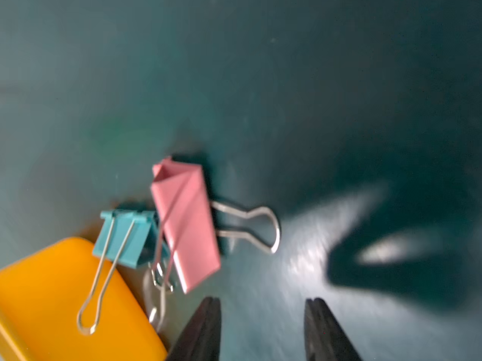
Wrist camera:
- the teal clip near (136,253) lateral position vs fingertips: 67 mm to the left
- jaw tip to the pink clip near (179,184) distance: 57 mm
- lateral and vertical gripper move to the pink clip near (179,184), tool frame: 33 mm to the left; 34 mm up
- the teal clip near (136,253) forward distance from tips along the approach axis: 42 mm
